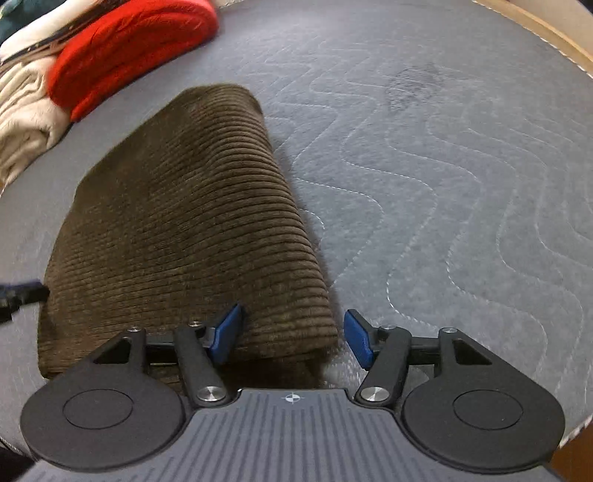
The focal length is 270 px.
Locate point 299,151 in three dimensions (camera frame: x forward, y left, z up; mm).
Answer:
(304, -10, 109)

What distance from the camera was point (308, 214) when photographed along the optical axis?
0.852ft

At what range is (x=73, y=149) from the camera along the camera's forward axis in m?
0.536

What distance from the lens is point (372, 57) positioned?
1.215ft

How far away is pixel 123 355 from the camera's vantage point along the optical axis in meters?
0.076

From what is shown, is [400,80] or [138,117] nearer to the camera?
[400,80]

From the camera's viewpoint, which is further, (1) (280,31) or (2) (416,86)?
(1) (280,31)

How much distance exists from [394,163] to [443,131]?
0.087 metres

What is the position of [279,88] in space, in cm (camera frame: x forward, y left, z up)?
(37.6, 1.7, 24.3)

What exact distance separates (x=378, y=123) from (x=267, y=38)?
1.357 feet

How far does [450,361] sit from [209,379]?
0.220 ft

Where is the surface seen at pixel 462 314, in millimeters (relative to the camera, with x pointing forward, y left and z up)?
(185, -139, -55)

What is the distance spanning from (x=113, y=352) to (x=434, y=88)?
440 millimetres

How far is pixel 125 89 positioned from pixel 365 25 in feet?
2.204

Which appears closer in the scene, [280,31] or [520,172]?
[520,172]

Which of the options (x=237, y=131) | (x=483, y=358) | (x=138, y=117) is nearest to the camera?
(x=483, y=358)

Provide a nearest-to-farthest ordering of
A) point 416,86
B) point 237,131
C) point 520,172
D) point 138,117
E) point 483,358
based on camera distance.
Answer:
1. point 483,358
2. point 237,131
3. point 520,172
4. point 416,86
5. point 138,117

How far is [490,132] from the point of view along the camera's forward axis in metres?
0.253

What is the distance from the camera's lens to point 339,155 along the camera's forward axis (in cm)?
28.6

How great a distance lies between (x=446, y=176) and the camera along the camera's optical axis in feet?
0.798

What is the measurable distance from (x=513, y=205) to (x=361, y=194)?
16.6 centimetres

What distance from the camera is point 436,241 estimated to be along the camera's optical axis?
218 mm

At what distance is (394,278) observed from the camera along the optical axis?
0.703 feet
